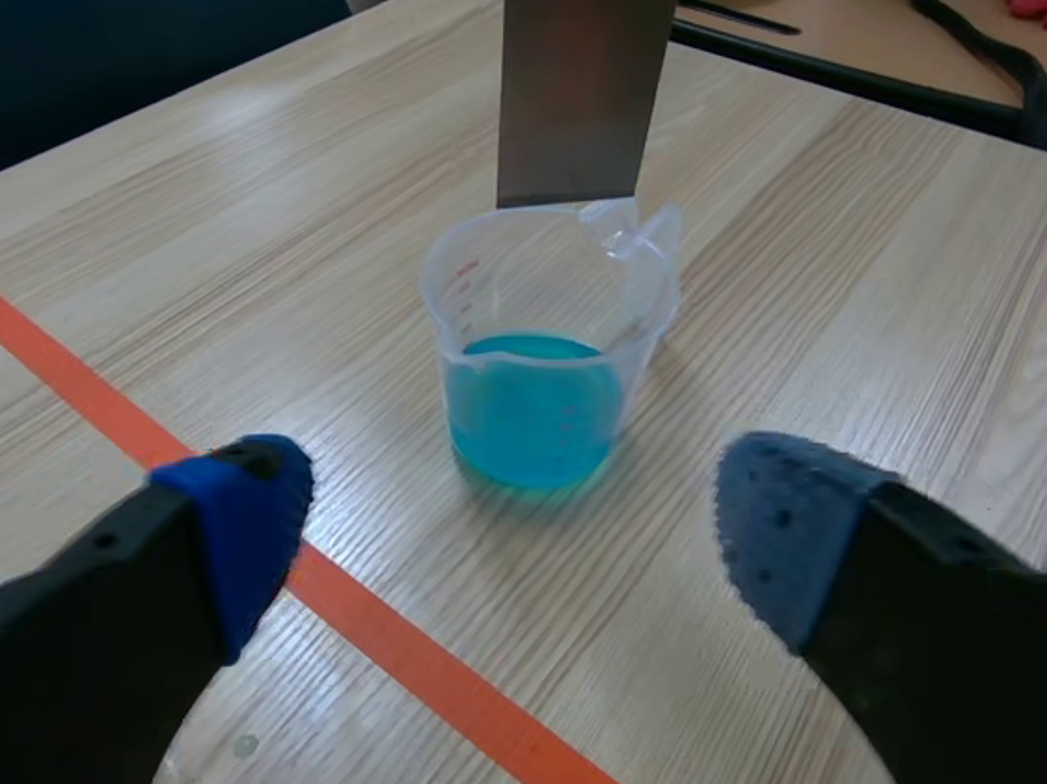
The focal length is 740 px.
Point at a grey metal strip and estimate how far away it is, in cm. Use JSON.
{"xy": [582, 86], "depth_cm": 19.6}
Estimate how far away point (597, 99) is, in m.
0.200
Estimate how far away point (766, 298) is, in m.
0.392
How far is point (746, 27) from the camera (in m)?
0.624
